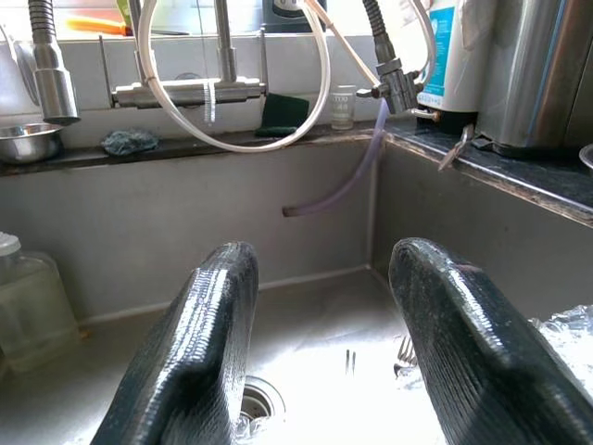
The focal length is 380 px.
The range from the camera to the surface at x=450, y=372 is 0.068 meters.
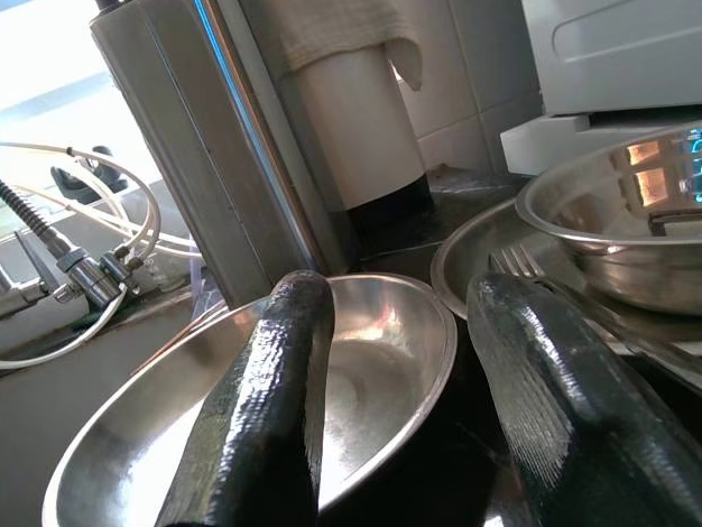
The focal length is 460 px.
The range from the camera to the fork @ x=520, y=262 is 0.245 meters.
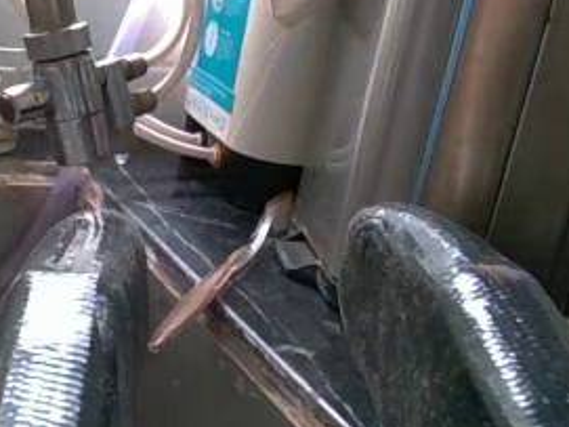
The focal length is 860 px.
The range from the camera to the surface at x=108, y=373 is 0.066 meters.
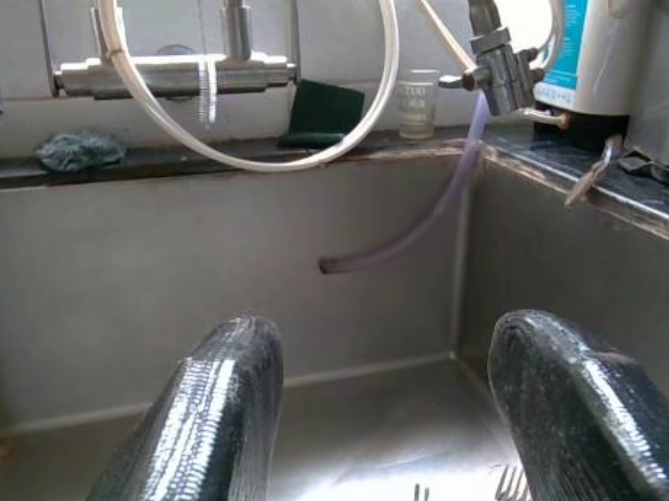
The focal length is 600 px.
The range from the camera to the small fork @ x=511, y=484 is 0.449 meters.
